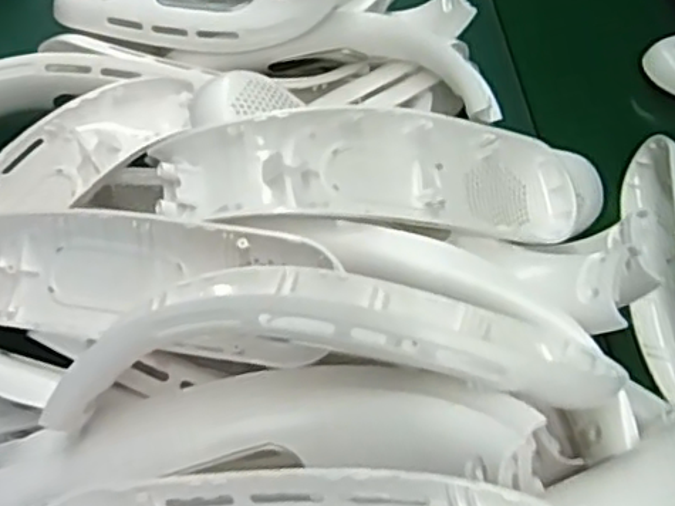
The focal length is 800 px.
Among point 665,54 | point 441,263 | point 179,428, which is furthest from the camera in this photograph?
point 665,54

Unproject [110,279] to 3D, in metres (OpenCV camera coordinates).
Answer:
(-0.096, 0.011, 0.335)

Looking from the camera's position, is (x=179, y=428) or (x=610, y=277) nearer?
(x=179, y=428)

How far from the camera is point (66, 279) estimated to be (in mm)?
337

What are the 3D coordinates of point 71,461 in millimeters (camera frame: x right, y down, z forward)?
(-94, 73, 283)

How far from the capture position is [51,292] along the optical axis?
1.103 ft

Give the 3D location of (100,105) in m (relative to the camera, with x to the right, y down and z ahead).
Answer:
(-0.116, -0.072, 0.382)

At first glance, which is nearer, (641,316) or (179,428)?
(179,428)

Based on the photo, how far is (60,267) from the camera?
0.338 meters

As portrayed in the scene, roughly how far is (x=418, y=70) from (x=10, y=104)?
0.764ft

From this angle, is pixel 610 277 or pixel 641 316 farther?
pixel 641 316

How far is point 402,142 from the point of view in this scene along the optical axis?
0.361 m

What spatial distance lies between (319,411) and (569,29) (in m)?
1.144

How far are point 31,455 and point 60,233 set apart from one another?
0.093m

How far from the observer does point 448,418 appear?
272 mm

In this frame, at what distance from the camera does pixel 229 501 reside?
25.7cm

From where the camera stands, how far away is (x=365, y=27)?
425 mm

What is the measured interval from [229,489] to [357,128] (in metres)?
0.163

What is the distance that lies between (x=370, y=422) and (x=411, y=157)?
0.134 m

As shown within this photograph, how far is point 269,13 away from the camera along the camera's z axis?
433 mm

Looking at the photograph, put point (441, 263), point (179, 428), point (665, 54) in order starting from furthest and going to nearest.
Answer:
point (665, 54)
point (441, 263)
point (179, 428)

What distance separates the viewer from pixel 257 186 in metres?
0.338
